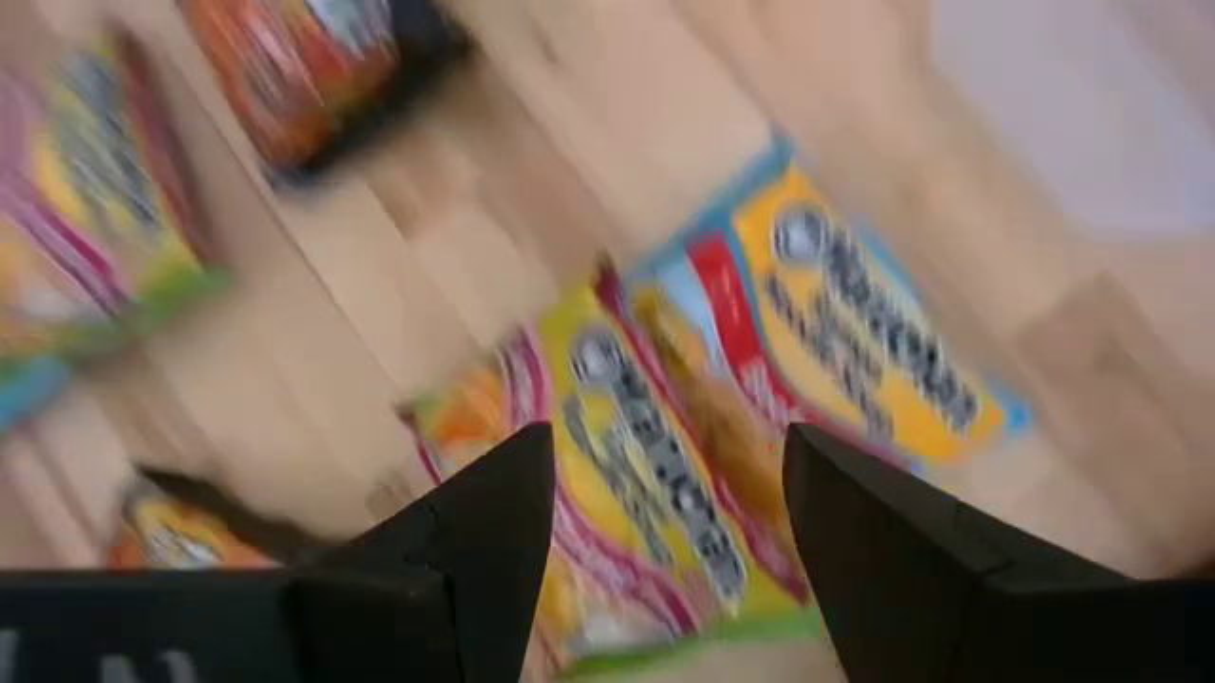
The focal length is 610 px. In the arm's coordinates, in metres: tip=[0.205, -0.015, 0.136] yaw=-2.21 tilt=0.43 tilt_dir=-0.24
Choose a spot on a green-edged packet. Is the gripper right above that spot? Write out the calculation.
Green-edged packet: pixel (646, 477)
Going straight down, the gripper lands at: (702, 412)
Error right in the picture: about -0.017 m
Error up in the picture: about -0.020 m
Picture right, in the arm's axes = (cos(yaw), sin(yaw)) = (cos(-2.21), sin(-2.21)) = (-0.597, -0.803)
Picture up, in the arm's axes = (-sin(yaw), cos(yaw)) = (0.803, -0.597)
Move = error right * picture right + error up * picture up = -0.017 * (-0.597, -0.803) + (-0.020) * (0.803, -0.597) = (-0.006, 0.026) m
Goal = tip + move = (0.205, -0.015) + (-0.006, 0.026) = (0.199, 0.011) m
Length of the move = sqrt((-0.006)^2 + 0.026^2) = 0.027 m
Lined up (within 0.02 m)? 0.027 >= 0.02, so no
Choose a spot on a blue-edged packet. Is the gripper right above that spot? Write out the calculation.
Blue-edged packet: pixel (874, 342)
Going straight down, the gripper lands at: (702, 412)
Error right in the picture: about 0.059 m
Error up in the picture: about 0.024 m
Picture right, in the arm's axes = (cos(yaw), sin(yaw)) = (cos(-2.21), sin(-2.21)) = (-0.597, -0.803)
Picture up, in the arm's axes = (-sin(yaw), cos(yaw)) = (0.803, -0.597)
Move = error right * picture right + error up * picture up = 0.059 * (-0.597, -0.803) + 0.024 * (0.803, -0.597) = (-0.016, -0.062) m
Goal = tip + move = (0.205, -0.015) + (-0.016, -0.062) = (0.189, -0.077) m
Length of the move = sqrt((-0.016)^2 + (-0.062)^2) = 0.064 m
Lined up (within 0.02 m)? 0.064 >= 0.02, so no
